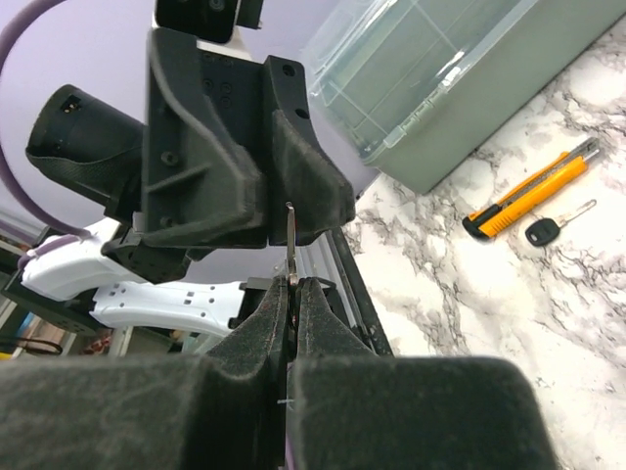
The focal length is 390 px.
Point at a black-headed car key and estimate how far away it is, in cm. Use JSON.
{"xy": [541, 231], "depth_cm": 36.1}
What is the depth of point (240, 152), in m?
0.127
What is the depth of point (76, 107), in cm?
23.7
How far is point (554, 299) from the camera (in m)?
0.326
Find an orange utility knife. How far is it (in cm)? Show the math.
Location: (533, 194)
Edges: (527, 178), (542, 201)
Apparent size = sqrt((542 - 527)^2 + (201 - 178)^2) = 27 px
Physical size: about 2.8 cm
Distance = focal length * physical size / apparent size = 390 * 2.8 / 27 = 40.4 cm
